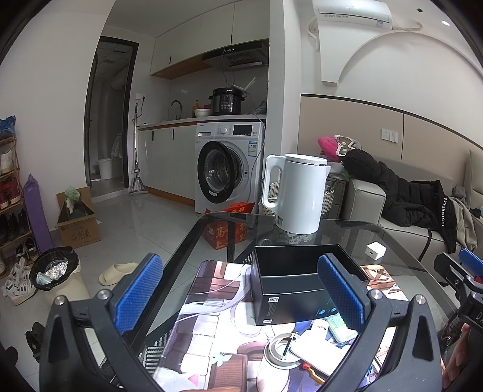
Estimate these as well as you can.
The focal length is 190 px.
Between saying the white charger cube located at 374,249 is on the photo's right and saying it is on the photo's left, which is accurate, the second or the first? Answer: the first
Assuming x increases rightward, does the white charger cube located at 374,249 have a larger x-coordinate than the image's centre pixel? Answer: yes
